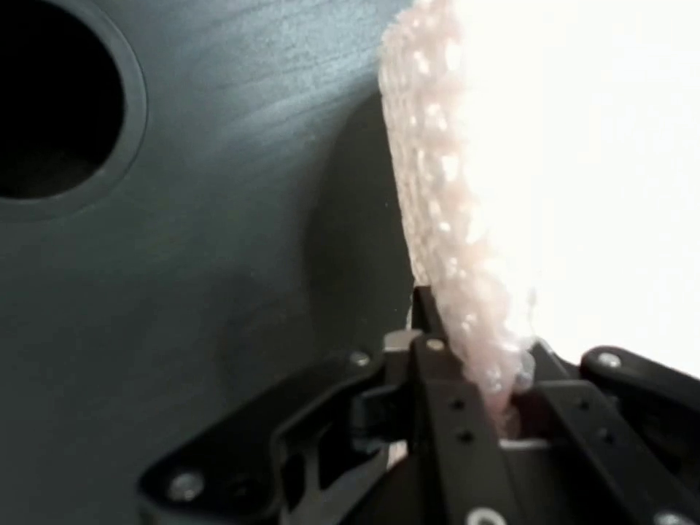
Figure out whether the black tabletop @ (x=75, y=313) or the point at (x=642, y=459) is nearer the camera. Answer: point at (x=642, y=459)
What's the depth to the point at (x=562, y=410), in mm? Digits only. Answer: 96
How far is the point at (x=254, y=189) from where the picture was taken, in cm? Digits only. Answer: 21.8
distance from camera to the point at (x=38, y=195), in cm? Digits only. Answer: 20.3
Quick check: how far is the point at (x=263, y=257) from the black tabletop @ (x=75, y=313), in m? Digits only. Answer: 0.076
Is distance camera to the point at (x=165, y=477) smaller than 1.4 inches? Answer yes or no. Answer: no
